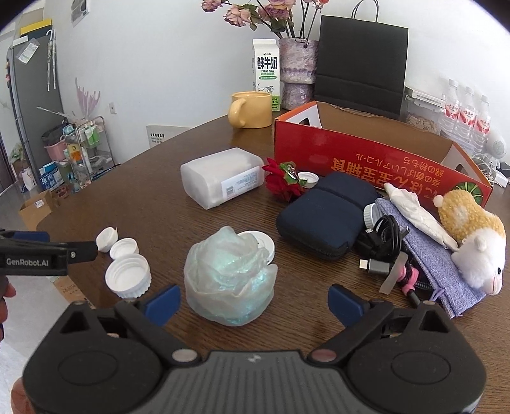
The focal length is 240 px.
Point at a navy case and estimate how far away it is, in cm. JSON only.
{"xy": [323, 222], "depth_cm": 20.3}
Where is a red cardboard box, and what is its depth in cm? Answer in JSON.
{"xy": [326, 138], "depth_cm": 28.3}
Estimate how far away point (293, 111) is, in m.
0.349
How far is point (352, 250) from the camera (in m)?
0.212
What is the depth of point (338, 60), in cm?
50.5
